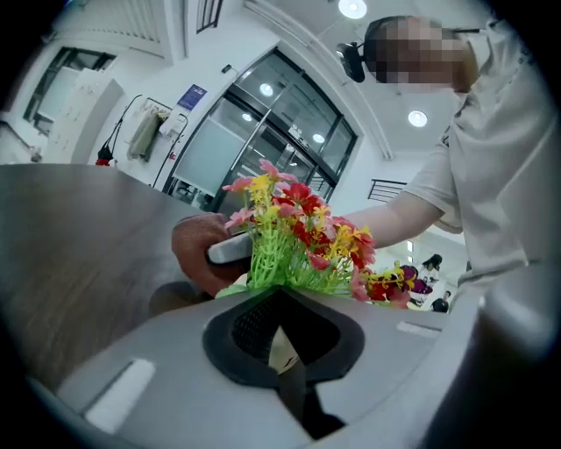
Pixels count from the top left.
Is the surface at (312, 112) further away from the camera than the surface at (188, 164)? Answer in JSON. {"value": true}
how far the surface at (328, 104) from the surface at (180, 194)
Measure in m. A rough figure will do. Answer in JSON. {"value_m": 4.4}
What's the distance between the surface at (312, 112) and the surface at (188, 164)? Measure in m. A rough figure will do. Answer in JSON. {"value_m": 3.2}
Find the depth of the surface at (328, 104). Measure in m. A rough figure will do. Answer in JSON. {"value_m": 3.0}
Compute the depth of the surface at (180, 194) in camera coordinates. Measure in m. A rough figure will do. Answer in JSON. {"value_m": 2.2}
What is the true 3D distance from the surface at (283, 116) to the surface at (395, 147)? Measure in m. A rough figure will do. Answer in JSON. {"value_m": 4.2}
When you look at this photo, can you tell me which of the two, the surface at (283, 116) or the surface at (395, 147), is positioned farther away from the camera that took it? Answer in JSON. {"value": "surface at (395, 147)"}
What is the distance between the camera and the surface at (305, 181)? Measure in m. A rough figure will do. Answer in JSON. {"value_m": 3.2}
